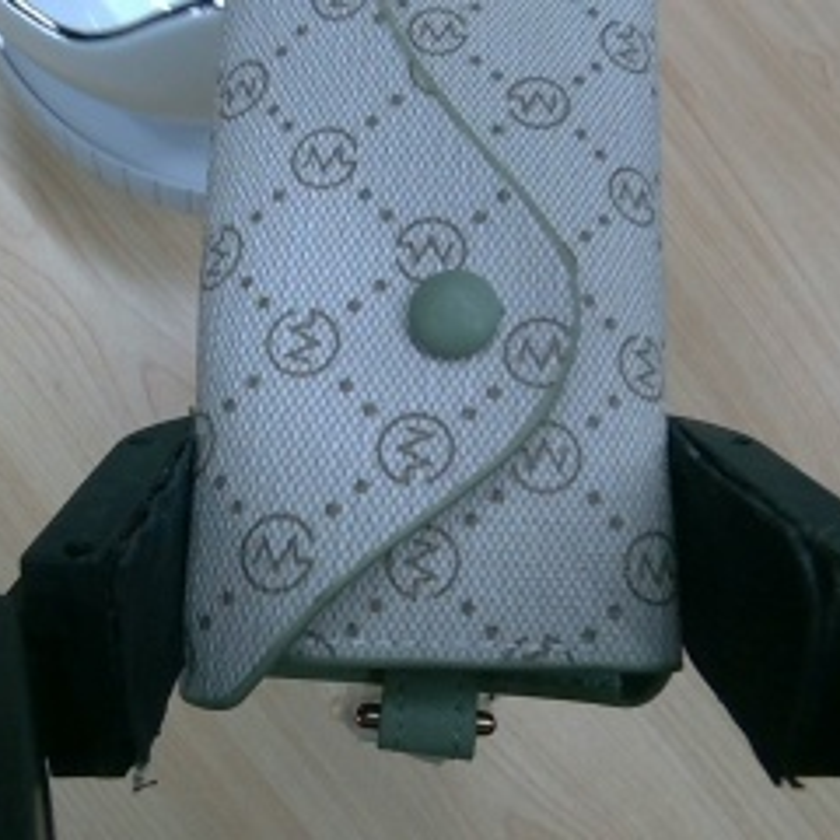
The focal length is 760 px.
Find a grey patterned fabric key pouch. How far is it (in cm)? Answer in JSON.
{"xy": [435, 351], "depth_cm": 8.2}
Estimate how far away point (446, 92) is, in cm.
9.0
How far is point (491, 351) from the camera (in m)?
0.08
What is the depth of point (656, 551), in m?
0.08
